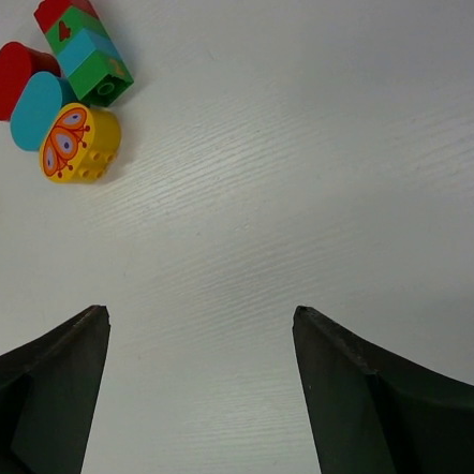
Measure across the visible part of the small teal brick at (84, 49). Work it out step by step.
True size ≈ 4.0 cm
Edge pixels: (58, 57), (111, 41)
Apparent size = √((111 − 58)² + (57 − 41)²) = 55 px
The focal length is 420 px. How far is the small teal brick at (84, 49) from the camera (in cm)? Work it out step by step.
Depth = focal length × true size ÷ apparent size = 420 × 4.0 ÷ 55 = 30.5 cm
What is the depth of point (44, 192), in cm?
36.3
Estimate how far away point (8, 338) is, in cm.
41.0
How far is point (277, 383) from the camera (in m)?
0.297
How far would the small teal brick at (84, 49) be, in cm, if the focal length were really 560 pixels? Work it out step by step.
Depth = focal length × true size ÷ apparent size = 560 × 4.0 ÷ 55 = 40.7 cm
